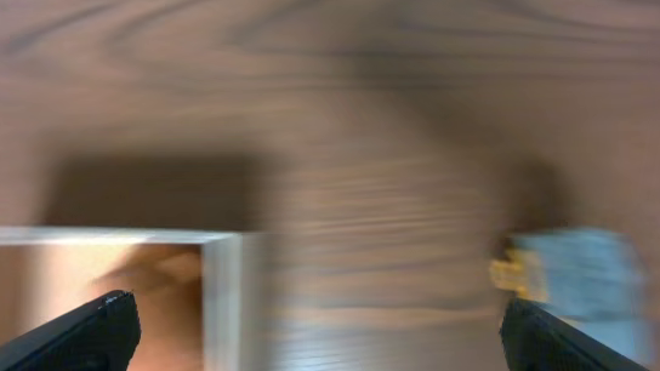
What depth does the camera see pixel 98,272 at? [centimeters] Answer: 30.3 cm
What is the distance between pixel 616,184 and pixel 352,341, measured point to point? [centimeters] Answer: 24.4 cm
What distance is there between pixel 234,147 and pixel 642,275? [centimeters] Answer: 33.5 cm
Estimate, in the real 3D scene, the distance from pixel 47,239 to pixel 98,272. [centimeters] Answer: 5.0 cm
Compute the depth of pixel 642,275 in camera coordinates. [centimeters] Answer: 31.1 cm
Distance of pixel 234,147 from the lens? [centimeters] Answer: 31.8 cm
